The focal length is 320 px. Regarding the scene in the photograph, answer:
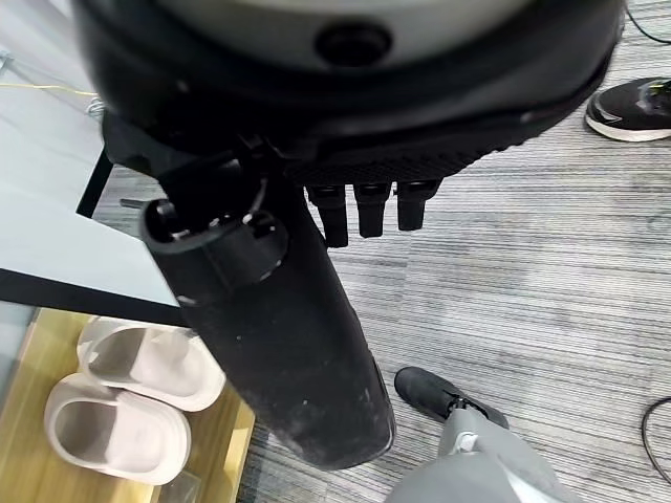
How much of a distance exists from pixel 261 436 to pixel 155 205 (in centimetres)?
71.1

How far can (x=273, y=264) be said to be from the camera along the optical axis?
0.206 ft

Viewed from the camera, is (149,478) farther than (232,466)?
No

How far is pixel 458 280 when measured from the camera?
0.61m

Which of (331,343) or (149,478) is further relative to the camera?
(149,478)

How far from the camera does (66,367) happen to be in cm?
45.6

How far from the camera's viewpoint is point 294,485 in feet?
2.00

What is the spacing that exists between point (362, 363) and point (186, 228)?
5.3 centimetres

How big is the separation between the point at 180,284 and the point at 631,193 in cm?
75.1

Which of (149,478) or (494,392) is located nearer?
(149,478)

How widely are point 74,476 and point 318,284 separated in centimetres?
54.3

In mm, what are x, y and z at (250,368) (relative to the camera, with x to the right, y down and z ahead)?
(-19, 25, 72)

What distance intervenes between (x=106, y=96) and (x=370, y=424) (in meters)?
0.09

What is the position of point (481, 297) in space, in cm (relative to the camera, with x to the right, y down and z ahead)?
(27.9, 6.9, 59.4)

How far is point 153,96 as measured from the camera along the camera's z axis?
0.05m

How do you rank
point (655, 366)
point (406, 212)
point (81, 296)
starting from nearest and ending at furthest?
point (406, 212) → point (81, 296) → point (655, 366)

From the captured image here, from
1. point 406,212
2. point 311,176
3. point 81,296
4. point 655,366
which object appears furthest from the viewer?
point 655,366

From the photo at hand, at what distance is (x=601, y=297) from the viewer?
0.53 m

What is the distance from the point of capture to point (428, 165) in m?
0.06

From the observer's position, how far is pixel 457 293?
60.9 cm

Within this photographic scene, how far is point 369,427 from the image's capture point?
0.09 metres

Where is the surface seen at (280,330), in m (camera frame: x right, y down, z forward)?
(-0.011, 0.015, 0.068)
